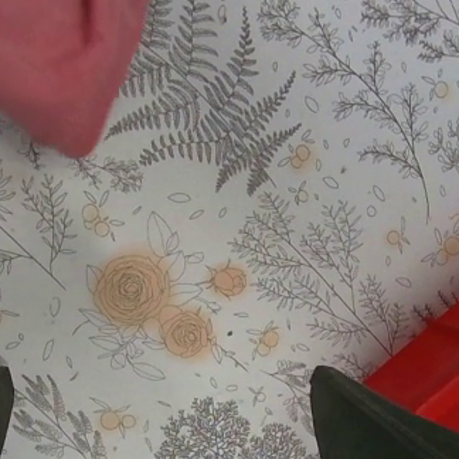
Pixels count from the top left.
Would the cloth located at [40, 38] have to move rightward in the picture to reach its centre?
1) no
2) yes
Answer:
2
If the camera pans steadily, which direction, left or right, makes the cloth located at [40, 38] drop out of view soonest?
1) left
2) right
Answer:
2
